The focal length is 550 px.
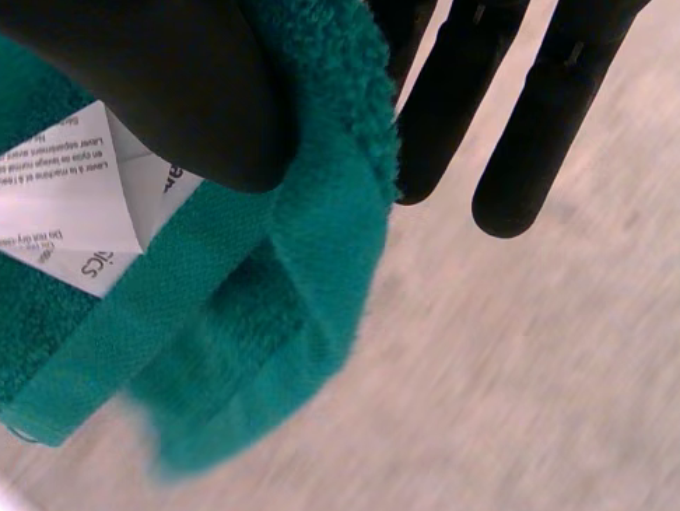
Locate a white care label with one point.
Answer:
(62, 210)

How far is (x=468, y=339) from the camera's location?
1.832ft

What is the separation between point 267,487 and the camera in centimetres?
55.0

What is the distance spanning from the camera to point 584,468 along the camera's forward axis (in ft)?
1.736

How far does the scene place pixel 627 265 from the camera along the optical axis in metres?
0.558

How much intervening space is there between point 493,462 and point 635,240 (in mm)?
264

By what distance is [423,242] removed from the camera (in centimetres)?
57.9

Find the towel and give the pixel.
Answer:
[300,210]

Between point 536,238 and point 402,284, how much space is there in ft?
0.481

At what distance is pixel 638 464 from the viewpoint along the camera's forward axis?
1.724 ft

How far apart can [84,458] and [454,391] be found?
380 millimetres

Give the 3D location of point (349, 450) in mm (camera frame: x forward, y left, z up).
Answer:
(550, -9, -189)

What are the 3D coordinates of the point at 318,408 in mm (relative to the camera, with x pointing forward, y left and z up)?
(559, 22, -151)

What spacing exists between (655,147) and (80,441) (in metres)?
0.673

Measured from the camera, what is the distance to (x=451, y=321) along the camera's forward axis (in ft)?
1.846

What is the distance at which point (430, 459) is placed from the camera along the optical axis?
542 millimetres
